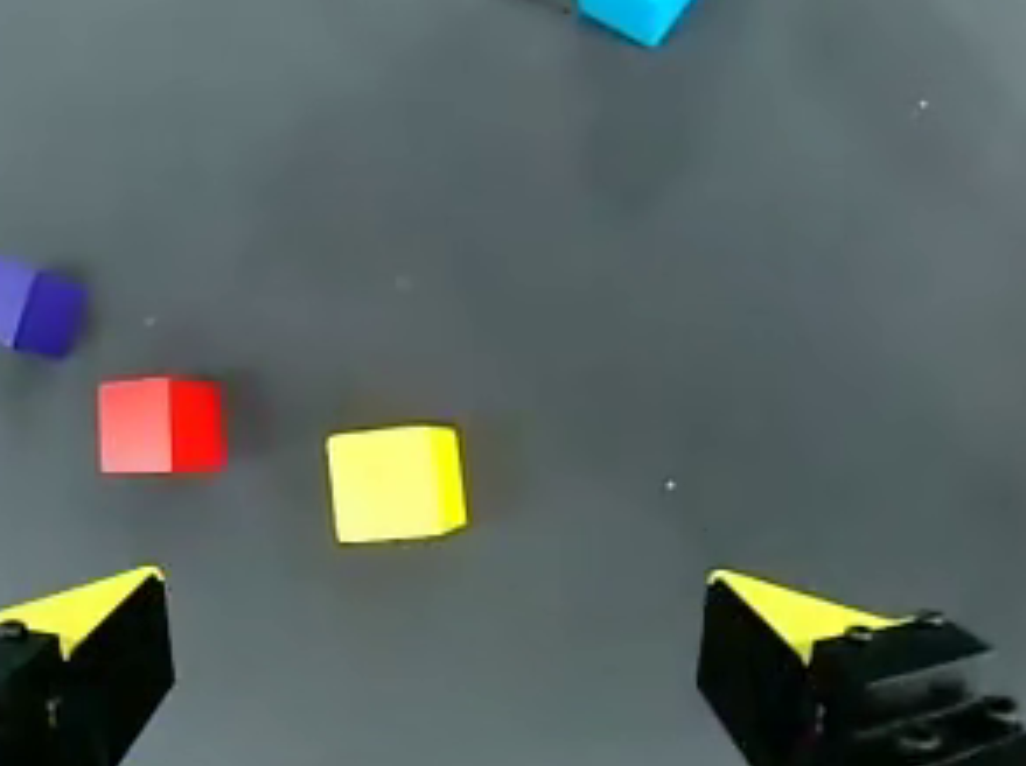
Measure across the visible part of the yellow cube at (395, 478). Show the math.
Actual span ≈ 3.0 cm
Opposite edges: (391, 429), (402, 540)
Span in the image = √((402 - 391)² + (540 - 429)²) = 112 px
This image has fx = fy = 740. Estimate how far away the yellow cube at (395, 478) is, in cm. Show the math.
Depth = focal length · actual span / span in the image = 740 · 3.0 / 112 = 19.8 cm
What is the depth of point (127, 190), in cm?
27.3
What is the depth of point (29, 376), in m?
0.272
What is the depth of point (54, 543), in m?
0.256
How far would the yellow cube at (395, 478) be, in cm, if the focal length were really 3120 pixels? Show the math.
Depth = focal length · actual span / span in the image = 3120 · 3.0 / 112 = 83.6 cm
